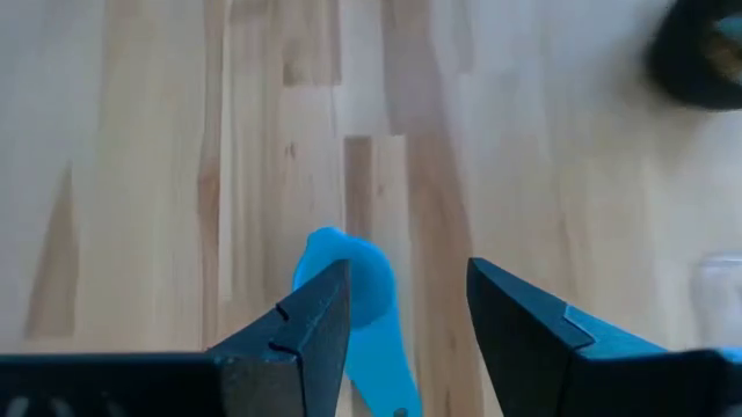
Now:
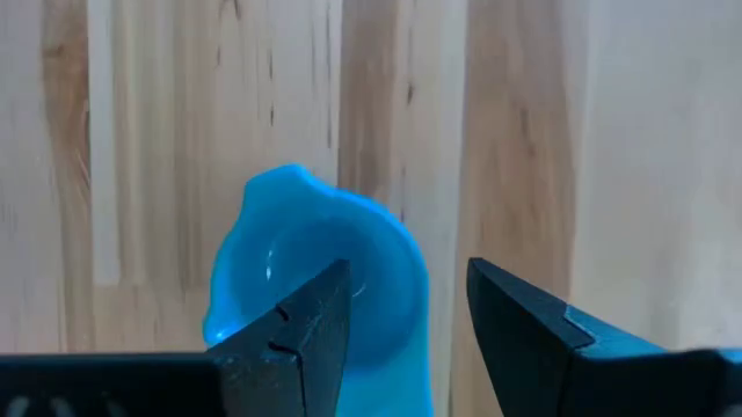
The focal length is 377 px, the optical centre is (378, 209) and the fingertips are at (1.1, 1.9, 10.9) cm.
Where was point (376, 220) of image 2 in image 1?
[369, 252]
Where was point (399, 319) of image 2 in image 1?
[384, 305]
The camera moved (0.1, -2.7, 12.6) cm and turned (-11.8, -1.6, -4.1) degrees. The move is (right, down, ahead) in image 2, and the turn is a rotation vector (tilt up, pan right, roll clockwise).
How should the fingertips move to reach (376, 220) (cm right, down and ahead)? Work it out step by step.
Match in image 1: (369, 252)
Lens distortion: small
With the camera's turn undone = (369, 252) rotated by (11.8, 1.6, 4.1) degrees = (379, 174)
Parallax in y = 174 - 220 = -46 px
Pixels from centre = 174 - 209 = -35 px
Depth = (focal length * move down - pixels from centre * move ahead) / parallax = (377 * (-2.7) - (-35) * 12.6) / (-46) = (-1017.9 - (-441)) / (-46) = -576.9 / (-46) = 12.5 cm
Right of the camera = (x - centre x) * depth / focal length = (376 - 378) * 12.5 / 377 = -0.1 cm
Down from the camera = (y - centre y) * depth / focal length = (220 - 209) * 12.5 / 377 = 0.4 cm
Offset = (right, down, depth) - fingertips = (-0.1, 0.4, 12.5) - (1.1, 1.9, 10.9) = (-1.2, -1.5, 1.6) cm
Between the fingers? no
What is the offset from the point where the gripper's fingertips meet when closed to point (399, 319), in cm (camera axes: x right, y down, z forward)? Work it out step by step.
Match in image 1: (384, 305)
Lens distortion: small
With the camera's turn undone = (384, 305) rotated by (11.8, 1.6, 4.1) degrees = (390, 226)
Parallax in y = 226 - 319 = -93 px
Pixels from centre = 226 - 209 = 17 px
Depth = (focal length * move down - pixels from centre * move ahead) / parallax = (377 * (-2.7) - 17 * 12.6) / (-93) = (-1017.9 - 214.2) / (-93) = -1232.1 / (-93) = 13.2 cm
Right of the camera = (x - centre x) * depth / focal length = (399 - 378) * 13.2 / 377 = 0.7 cm
Down from the camera = (y - centre y) * depth / focal length = (319 - 209) * 13.2 / 377 = 3.9 cm
Offset = (right, down, depth) - fingertips = (0.7, 3.9, 13.2) - (1.1, 1.9, 10.9) = (-0.4, 2.0, 2.3) cm
Between the fingers? no
